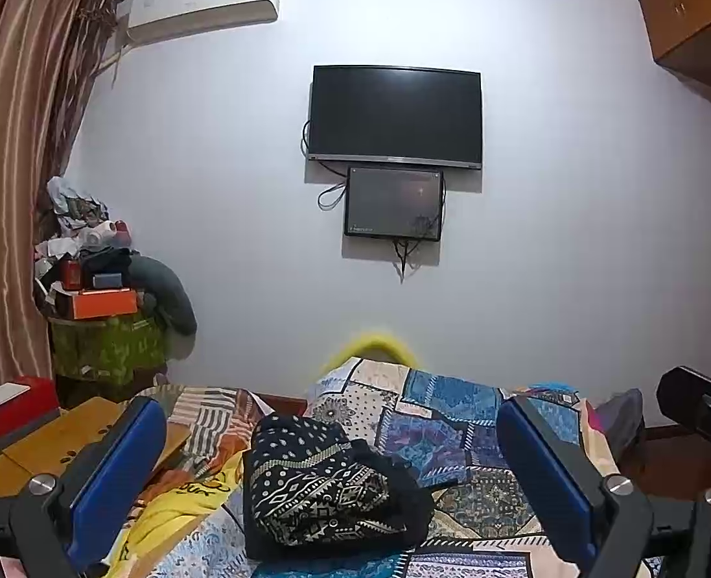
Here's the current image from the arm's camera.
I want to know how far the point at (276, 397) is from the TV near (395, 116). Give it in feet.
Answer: 4 feet
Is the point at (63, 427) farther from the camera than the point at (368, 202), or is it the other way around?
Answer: the point at (368, 202)
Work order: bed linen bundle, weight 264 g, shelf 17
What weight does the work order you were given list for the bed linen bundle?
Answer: The work order lists a weight of 264 g.
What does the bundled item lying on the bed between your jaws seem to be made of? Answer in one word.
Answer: Fabric
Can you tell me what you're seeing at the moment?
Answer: I see a bedroom with a patchwork-patterned bed cover, a bundle of black and white patterned cloth on it, a screen on the pale wall, and my gripper's jaws on either side.
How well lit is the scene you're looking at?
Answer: The room is lit softly and somewhat dimly, but the main things are still easy to see.
